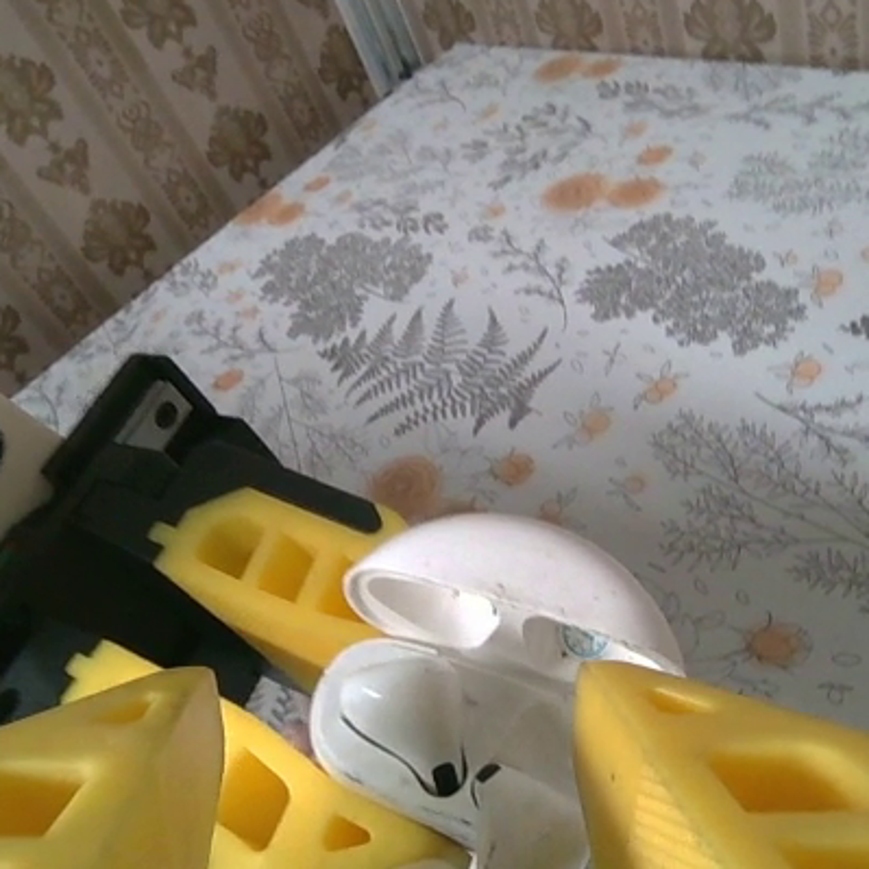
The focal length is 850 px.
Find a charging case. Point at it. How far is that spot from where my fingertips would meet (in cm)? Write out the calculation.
Where the fingertips would meet: at (398, 704), depth ≈ 9.3 cm
Charging case: at (441, 713), depth ≈ 11.2 cm
Ahead = object depth − fingertip depth = 11.2 − 9.3 = 1.9 cm
Right of the fingertips ≈ 0.6 cm
Down from the fingertips ≈ 0.8 cm
Total distance = √(ahead² + right² + down²) = √(1.9² + 0.6² + 0.8²) = 2.1 cm
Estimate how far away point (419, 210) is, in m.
0.603
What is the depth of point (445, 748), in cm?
11.0
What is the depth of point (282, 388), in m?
0.520
